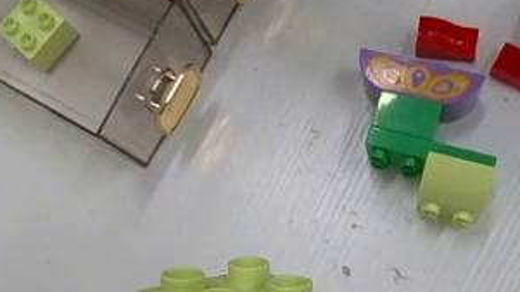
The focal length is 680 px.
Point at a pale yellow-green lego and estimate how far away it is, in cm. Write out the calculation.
Position in the image: (37, 30)
Edge pixels: (13, 11), (63, 54)
Span in the image = sqrt((63 - 13)**2 + (54 - 11)**2) = 66 px
Real span ~ 3.7 cm
Distance = focal length * real span / span in the image = 680 * 3.7 / 66 = 38.1 cm
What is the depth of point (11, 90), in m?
0.416
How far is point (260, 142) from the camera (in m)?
0.380
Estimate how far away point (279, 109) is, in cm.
38.0
